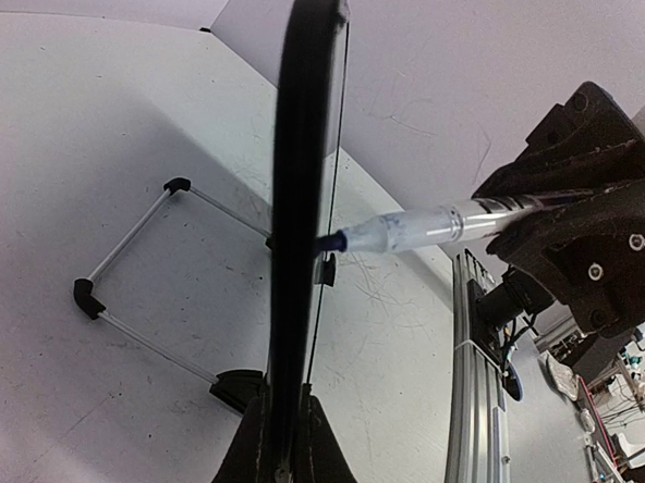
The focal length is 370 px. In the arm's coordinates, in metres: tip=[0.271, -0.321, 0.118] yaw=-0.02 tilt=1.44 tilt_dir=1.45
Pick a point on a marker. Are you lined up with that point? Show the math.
Marker: at (474, 219)
Spot straight below the gripper: (150, 478)
Offset right in the picture ≈ 0.010 m
Offset up in the picture ≈ 0.021 m
Picture right, in the arm's axes = (cos(yaw), sin(yaw)) = (cos(-0.02), sin(-0.02)) = (1.000, -0.020)
Picture up, in the arm's axes = (-sin(yaw), cos(yaw)) = (0.020, 1.000)
Move = offset right * picture right + offset up * picture up = 0.010 * (1.000, -0.020) + 0.021 * (0.020, 1.000) = (0.010, 0.021) m
New position = tip + move = (0.271, -0.321) + (0.010, 0.021) = (0.281, -0.300) m
Length of the move = sqrt(0.010^2 + 0.021^2) = 0.023 m
Lined up (within 0.02 m)? 0.023 >= 0.02, so no
